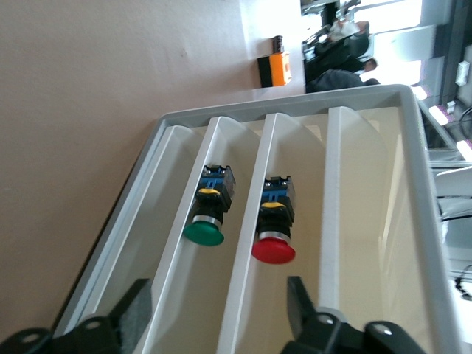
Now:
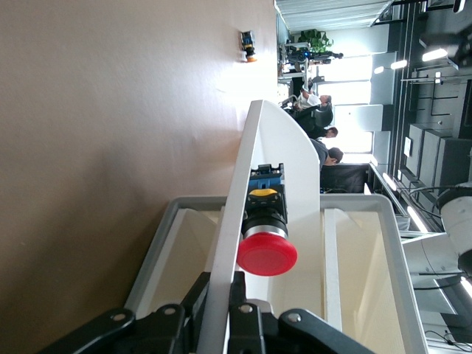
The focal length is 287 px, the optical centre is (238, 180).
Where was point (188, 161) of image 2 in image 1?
[178, 77]
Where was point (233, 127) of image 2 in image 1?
[240, 48]
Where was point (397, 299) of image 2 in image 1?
[412, 202]
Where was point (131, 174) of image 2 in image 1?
[96, 81]
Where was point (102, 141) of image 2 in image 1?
[45, 34]
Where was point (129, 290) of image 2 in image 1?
[112, 209]
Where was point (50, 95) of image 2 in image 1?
out of view
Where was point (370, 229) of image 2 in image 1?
[389, 132]
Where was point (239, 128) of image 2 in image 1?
[249, 49]
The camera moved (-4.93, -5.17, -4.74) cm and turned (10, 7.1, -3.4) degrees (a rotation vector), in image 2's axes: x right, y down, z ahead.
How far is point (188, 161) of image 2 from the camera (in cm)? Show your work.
Same point in image 1: (178, 77)
Lens distortion: small
Corrected for the turn = (178, 77) rotated by (-10, -7.1, 3.4) degrees = (148, 124)
Shift in x = 148 - 188 = -40 px
Pixels from centre = 148 - 238 = -90 px
Depth = (focal length × move right - pixels from centre × move ahead) / shift = (287 × (-4.93) - (-90) × (-4.74)) / (-40) = (-1414.91 - 426.6) / (-40) = -1841.51 / (-40) = 46.0 cm
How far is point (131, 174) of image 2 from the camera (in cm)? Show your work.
Same point in image 1: (96, 81)
Lens distortion: small
Corrected for the turn = (96, 81) rotated by (-10, -7.1, 3.4) degrees = (62, 120)
Shift in x = 62 - 131 = -69 px
Pixels from centre = 62 - 238 = -176 px
Depth = (focal length × move right - pixels from centre × move ahead) / shift = (287 × (-4.93) - (-176) × (-4.74)) / (-69) = (-1414.91 - 834.24) / (-69) = -2249.15 / (-69) = 32.6 cm
